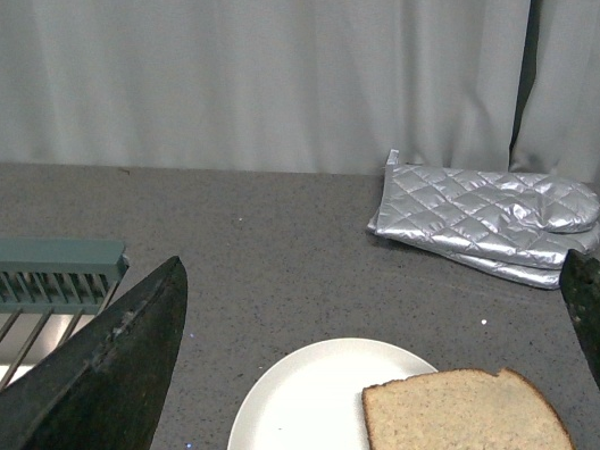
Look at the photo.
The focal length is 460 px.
Measured along the approach axis, the fingertips are short of the bread by 12.0 cm.
The side-to-side move that centers the gripper on the bread is 8.9 cm to the right.
